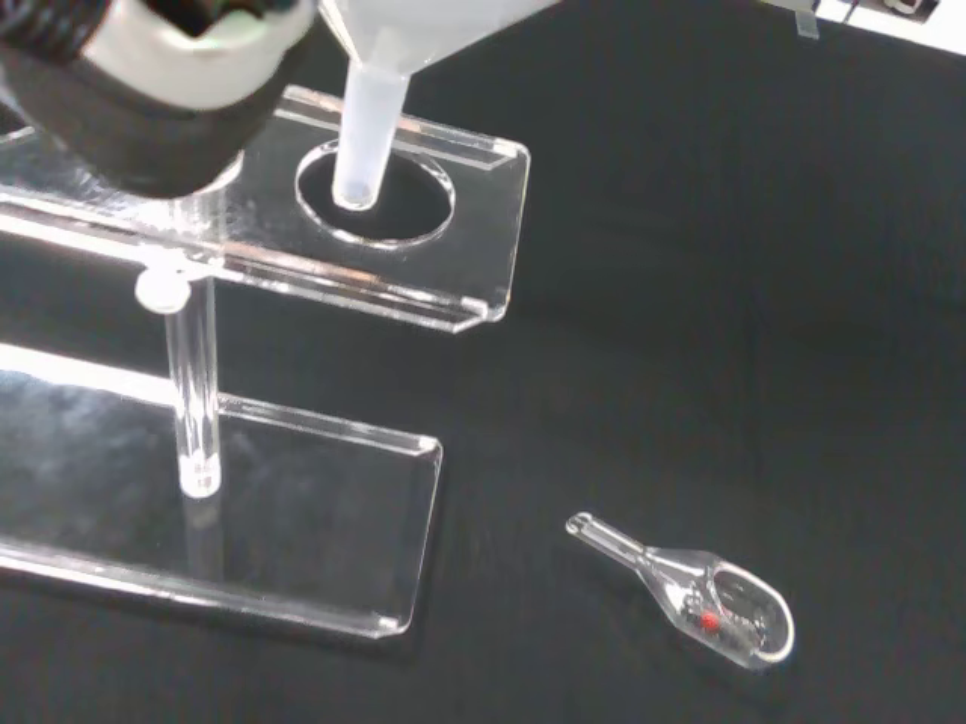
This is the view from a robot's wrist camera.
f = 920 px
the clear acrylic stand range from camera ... 39 cm
